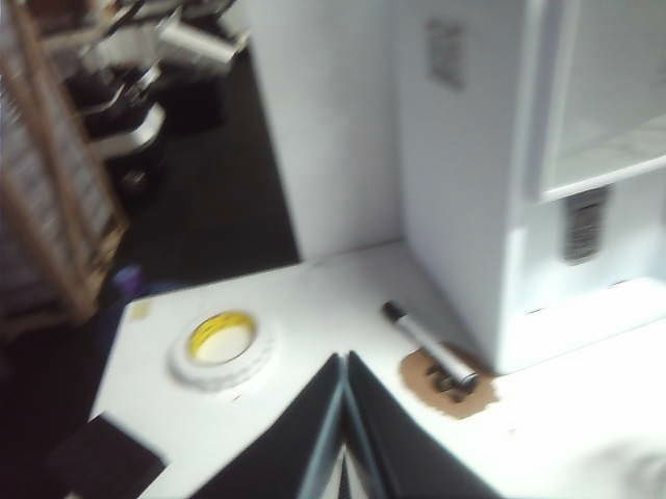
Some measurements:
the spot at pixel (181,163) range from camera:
99.8 inches
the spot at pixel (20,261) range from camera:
62.1 inches
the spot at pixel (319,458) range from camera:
2.8 inches
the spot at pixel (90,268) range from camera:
72.1 inches
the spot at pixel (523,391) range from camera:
18.4 inches
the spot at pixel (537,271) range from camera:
18.9 inches
